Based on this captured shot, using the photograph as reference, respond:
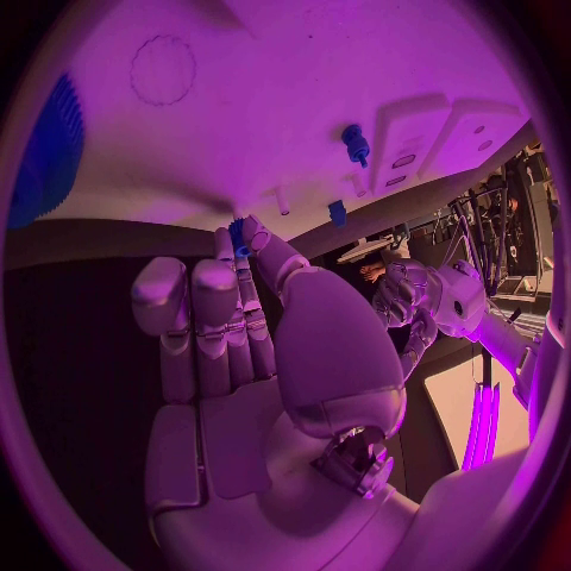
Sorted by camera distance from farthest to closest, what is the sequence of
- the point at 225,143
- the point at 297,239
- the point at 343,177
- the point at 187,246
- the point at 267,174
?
the point at 297,239, the point at 187,246, the point at 343,177, the point at 267,174, the point at 225,143

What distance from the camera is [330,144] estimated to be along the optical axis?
0.088 meters

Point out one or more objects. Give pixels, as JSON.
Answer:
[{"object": "blue disc", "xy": [48, 156]}]

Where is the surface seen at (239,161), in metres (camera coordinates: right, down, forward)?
(-0.024, -0.059, 0.082)

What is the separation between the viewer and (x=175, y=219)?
107 mm

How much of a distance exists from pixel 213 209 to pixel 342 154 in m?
0.106

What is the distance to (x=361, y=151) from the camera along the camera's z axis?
0.077 metres

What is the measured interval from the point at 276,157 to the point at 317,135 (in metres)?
0.028

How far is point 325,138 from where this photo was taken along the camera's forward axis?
0.082m

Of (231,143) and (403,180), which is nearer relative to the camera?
(231,143)

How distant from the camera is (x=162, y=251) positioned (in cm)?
16.1

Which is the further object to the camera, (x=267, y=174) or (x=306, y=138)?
(x=267, y=174)

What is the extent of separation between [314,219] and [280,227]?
0.051 m

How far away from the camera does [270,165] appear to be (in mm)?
95

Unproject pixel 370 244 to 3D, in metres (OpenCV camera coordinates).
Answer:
(0.871, -0.316, 1.395)

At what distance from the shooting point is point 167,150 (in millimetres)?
54

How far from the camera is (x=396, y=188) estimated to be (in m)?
0.162

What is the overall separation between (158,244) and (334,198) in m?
0.202
